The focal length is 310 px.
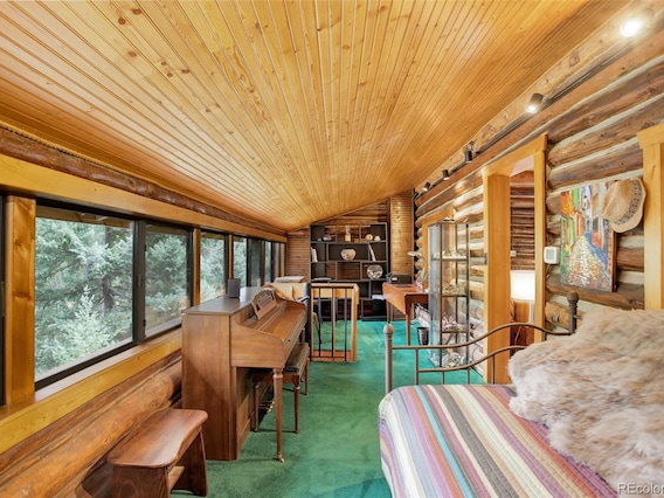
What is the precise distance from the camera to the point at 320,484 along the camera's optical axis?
2.02 m

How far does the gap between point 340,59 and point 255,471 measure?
2605mm

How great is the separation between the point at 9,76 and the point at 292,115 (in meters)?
1.29

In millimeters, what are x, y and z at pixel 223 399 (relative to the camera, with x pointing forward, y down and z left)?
(2247, 1093, 792)

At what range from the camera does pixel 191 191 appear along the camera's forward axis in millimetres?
2825

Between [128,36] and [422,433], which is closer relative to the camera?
[128,36]

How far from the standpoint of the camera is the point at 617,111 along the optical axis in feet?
6.24

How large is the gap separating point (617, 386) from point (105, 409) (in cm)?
246

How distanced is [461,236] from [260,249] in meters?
3.69

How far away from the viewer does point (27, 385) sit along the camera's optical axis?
1394 mm

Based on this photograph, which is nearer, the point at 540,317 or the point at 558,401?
the point at 558,401

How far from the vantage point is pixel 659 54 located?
1658 mm

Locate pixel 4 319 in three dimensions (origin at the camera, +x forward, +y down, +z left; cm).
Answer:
(131, 31, 144)

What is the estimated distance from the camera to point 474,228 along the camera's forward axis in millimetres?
4018

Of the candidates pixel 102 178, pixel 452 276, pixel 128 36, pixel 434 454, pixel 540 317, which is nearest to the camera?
pixel 128 36

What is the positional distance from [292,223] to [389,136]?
393 centimetres

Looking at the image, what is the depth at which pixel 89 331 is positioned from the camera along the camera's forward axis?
1894 mm

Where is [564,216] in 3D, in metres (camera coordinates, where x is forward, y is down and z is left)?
(2.33, -0.23, -1.67)

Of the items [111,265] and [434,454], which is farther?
[111,265]

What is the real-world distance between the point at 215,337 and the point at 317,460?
116cm

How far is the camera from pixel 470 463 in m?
1.13

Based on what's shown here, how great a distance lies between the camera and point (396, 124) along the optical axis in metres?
2.82

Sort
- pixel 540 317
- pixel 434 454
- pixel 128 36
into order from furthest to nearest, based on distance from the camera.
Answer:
pixel 540 317
pixel 434 454
pixel 128 36
